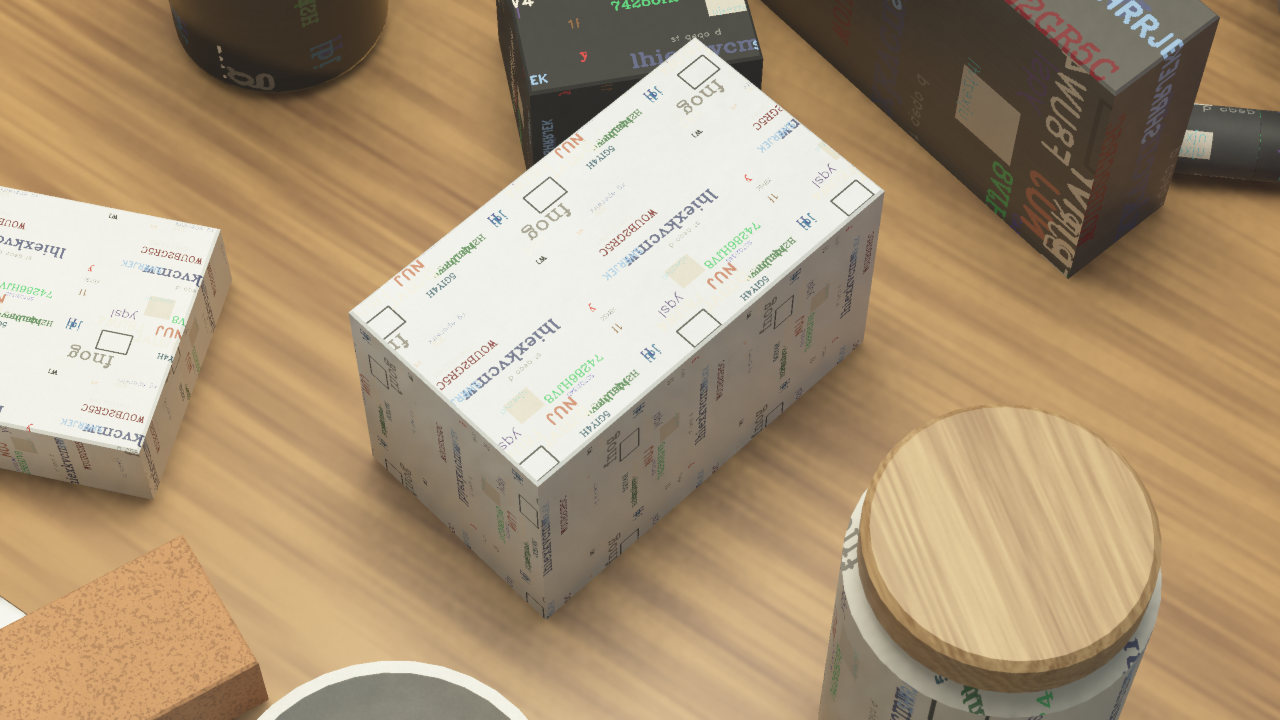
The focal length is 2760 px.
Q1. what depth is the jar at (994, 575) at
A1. 24.4 in

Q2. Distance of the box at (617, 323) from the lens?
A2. 27.7 in

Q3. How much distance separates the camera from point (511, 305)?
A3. 27.9 in

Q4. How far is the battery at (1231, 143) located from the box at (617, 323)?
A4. 8.4 in

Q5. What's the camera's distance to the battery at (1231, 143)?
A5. 31.8 in

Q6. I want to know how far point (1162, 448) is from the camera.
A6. 30.6 in

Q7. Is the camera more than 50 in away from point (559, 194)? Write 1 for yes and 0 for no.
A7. 0

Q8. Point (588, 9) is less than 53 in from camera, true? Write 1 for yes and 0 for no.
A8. 1

